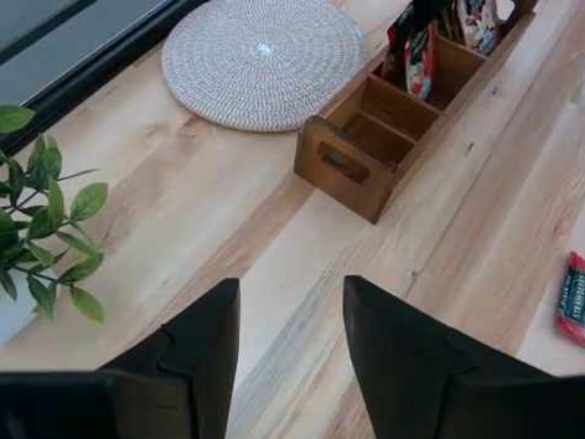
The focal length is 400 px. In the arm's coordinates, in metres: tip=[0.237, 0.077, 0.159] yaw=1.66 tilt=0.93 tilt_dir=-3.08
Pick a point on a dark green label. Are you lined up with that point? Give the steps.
Dark green label: pixel (584, 292)
Where the gripper would land if lowered straight down: (267, 403)
Offset right in the image ≈ 0.219 m
Offset up in the image ≈ 0.068 m
Image right, in the arm's axes = (cos(yaw), sin(yaw)) = (cos(1.66), sin(1.66)) = (-0.089, 0.996)
Image up, in the arm's axes = (-sin(yaw), cos(yaw)) = (-0.996, -0.089)
Move = offset right · image right + offset up · image up = 0.219 · (-0.089, 0.996) + 0.068 · (-0.996, -0.089) = (-0.087, 0.212) m
New position = tip + move = (0.237, 0.077) + (-0.087, 0.212) = (0.150, 0.289) m
Distance to move = √((-0.087)² + 0.212²) = 0.229 m
Lined up (within 0.02 m)? 0.229 ≥ 0.02, so no
